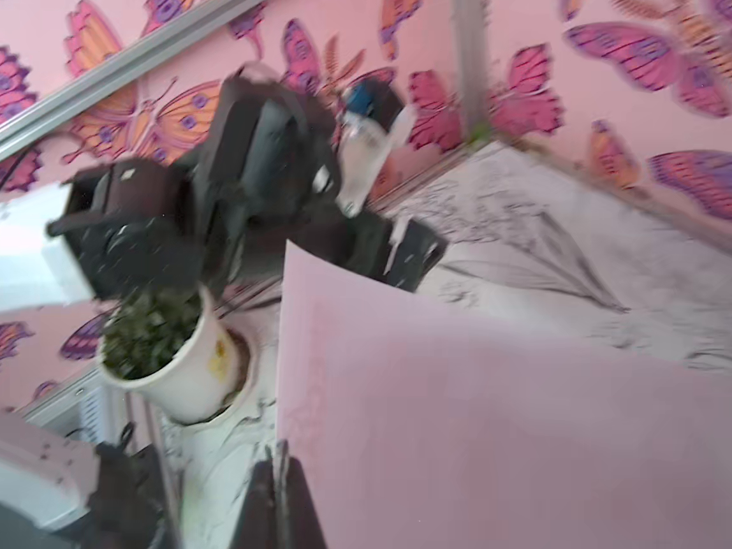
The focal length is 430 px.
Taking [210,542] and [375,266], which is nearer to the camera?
[375,266]

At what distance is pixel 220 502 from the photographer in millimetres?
526

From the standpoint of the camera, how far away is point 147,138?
0.558 m

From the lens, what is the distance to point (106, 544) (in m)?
0.431

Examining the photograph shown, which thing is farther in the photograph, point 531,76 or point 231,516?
point 531,76

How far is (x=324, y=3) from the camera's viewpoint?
1.958 feet

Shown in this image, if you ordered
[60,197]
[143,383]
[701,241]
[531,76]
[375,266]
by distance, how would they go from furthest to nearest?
[531,76] > [701,241] > [143,383] > [375,266] > [60,197]

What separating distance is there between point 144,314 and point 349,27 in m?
0.488

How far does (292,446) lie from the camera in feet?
0.354

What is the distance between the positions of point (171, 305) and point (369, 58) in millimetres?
471

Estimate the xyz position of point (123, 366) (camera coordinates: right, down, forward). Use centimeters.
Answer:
(-30.8, 11.0, 50.3)

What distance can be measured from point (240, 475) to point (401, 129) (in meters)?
0.441

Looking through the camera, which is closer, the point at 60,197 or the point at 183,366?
the point at 60,197

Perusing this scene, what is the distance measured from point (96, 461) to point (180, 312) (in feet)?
0.574

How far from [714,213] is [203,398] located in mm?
674

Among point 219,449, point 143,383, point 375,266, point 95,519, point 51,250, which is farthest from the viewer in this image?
point 219,449

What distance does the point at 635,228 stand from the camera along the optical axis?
0.638 m

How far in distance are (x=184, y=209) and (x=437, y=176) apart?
0.619 meters

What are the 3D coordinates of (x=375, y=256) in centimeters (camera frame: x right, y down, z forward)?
(0.4, -1.3, 33.1)

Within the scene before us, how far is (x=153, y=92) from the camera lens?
53.2 centimetres

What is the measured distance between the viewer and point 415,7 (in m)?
0.681

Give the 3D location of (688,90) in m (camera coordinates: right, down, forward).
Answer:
(0.351, -0.196, 0.559)

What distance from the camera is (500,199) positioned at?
72.3 centimetres
